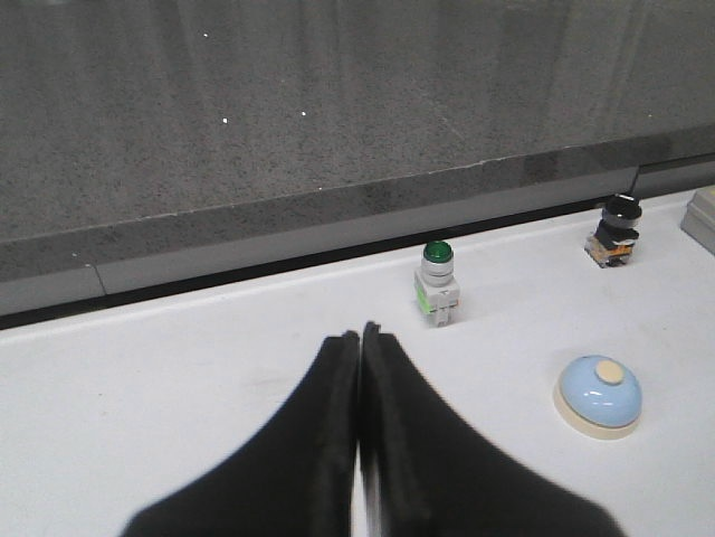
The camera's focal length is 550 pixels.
> From where the camera sits, does the spot at pixel (580, 232) lie nearer than the spot at pixel (82, 217)?
Options: Yes | No
No
> In terms of depth, which comes first from the camera: the spot at pixel (687, 161) or the spot at pixel (198, 170)?
Options: the spot at pixel (198, 170) | the spot at pixel (687, 161)
the spot at pixel (198, 170)
> Estimate how far from the lens the spot at pixel (187, 295) is.
Options: 53.1 cm | 85.3 cm
53.1 cm
> Please tell me the depth of the spot at pixel (542, 312) as seen from the camera.
Options: 103.6 cm | 51.2 cm
51.2 cm
> What's the camera depth reading for the spot at pixel (289, 224)?
Options: 51.1 cm | 80.4 cm
51.1 cm
